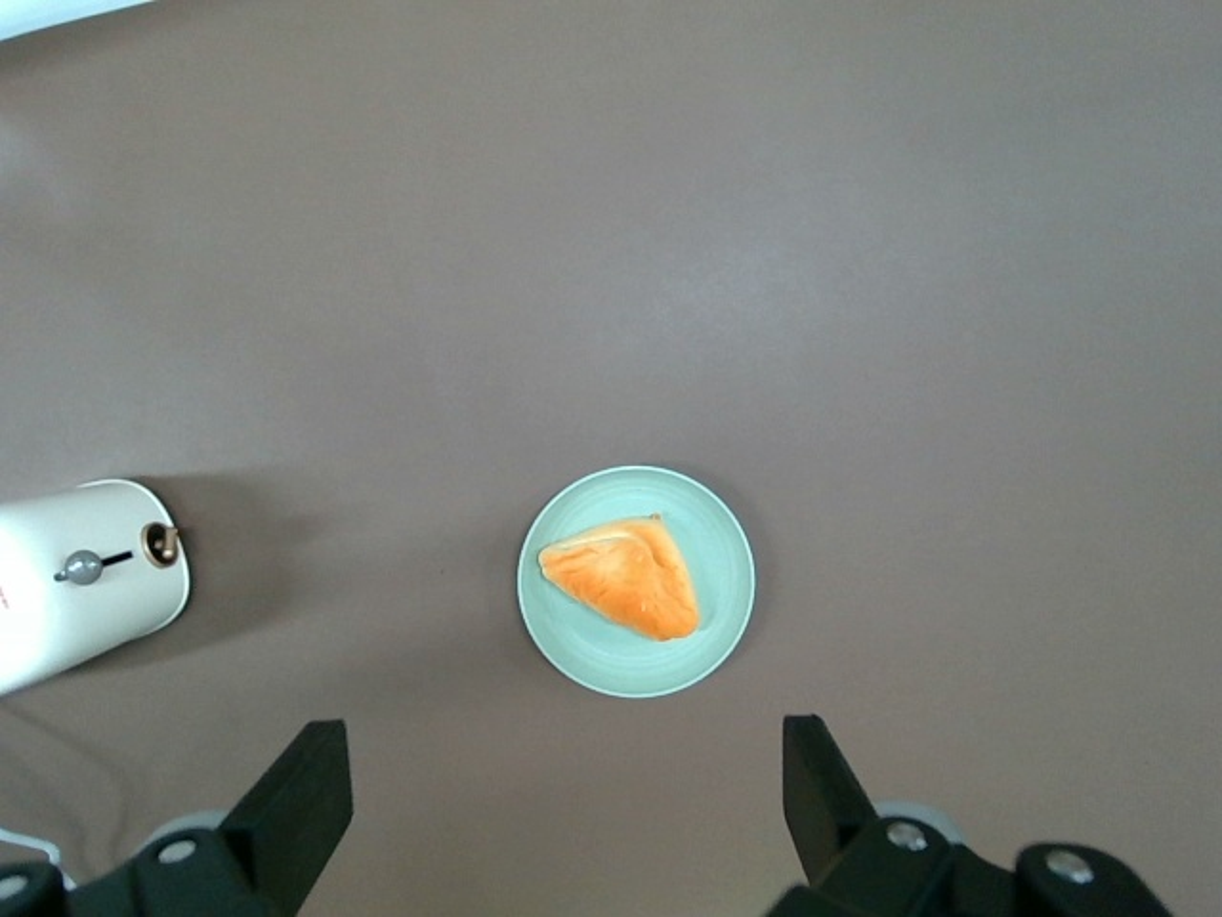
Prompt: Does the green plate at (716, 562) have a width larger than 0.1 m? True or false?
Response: True

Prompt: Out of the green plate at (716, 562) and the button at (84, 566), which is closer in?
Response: The button

